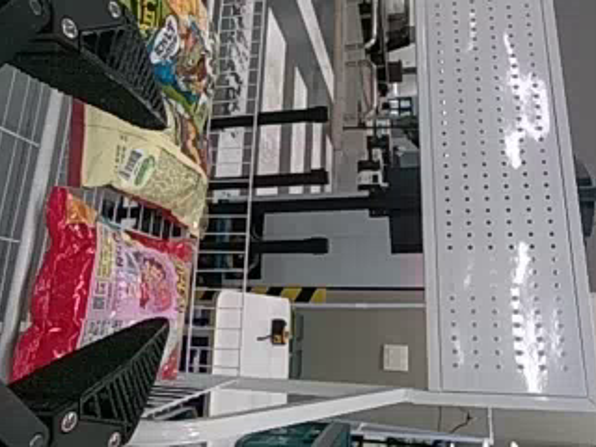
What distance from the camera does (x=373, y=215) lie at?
1.46 meters

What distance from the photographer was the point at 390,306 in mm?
1873

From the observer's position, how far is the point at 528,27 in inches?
22.37

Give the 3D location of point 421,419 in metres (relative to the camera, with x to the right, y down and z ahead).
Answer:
(0.593, 0.940, 1.891)

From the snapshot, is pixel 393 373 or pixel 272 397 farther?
pixel 393 373

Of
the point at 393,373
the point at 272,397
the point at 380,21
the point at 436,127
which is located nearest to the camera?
the point at 436,127

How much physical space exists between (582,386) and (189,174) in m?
0.53

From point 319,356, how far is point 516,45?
5.936ft

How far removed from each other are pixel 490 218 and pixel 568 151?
14.2 cm

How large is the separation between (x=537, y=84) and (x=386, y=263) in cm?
165.5

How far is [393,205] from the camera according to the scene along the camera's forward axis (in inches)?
55.92

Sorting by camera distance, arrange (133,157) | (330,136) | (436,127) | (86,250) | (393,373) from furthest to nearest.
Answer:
(330,136), (393,373), (436,127), (133,157), (86,250)

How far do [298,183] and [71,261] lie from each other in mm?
1532

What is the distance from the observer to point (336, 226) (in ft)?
7.40

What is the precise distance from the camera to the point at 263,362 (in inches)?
47.54

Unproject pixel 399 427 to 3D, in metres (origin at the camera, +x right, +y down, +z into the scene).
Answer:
(0.466, 0.935, 1.820)

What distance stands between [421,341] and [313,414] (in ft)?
5.74

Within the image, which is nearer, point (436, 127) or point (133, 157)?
point (133, 157)

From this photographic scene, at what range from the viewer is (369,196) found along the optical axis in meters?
1.45

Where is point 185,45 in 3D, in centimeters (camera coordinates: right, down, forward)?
(-13.5, -21.4, 49.3)

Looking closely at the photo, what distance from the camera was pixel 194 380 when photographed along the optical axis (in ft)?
1.84

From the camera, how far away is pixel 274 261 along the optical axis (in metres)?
2.29

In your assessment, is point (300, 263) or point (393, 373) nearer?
point (393, 373)
